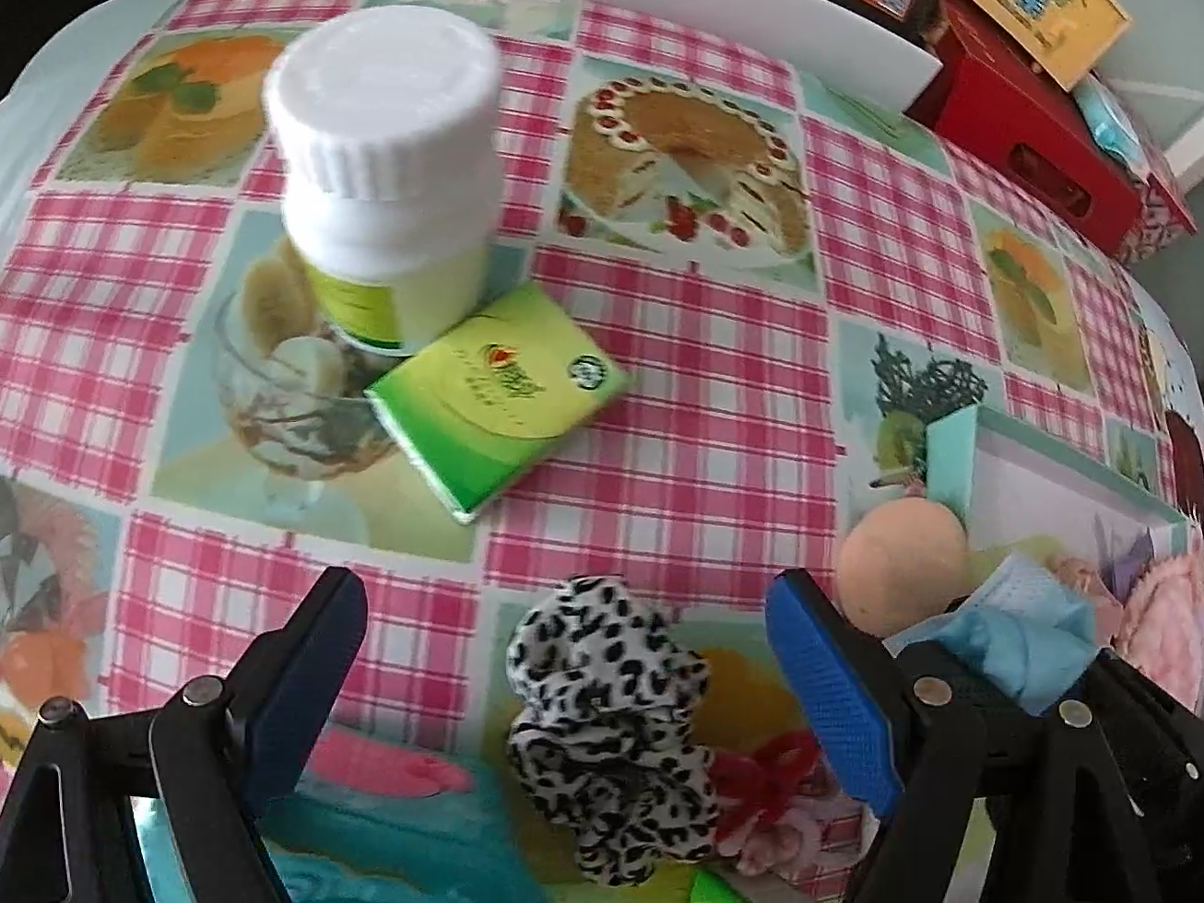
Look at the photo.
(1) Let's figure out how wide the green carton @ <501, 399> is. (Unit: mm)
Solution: It measures about 63 mm.
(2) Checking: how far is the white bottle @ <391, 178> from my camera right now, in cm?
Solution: 9.8 cm, roughly.
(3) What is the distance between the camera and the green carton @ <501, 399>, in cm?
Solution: Depth: 15.8 cm.
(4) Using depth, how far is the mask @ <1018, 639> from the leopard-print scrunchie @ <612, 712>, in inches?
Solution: approx 4.1 in
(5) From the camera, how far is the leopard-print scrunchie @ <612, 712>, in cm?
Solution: Roughly 12.8 cm.
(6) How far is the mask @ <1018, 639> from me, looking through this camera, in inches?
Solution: The camera is 3.7 in from the mask @ <1018, 639>.
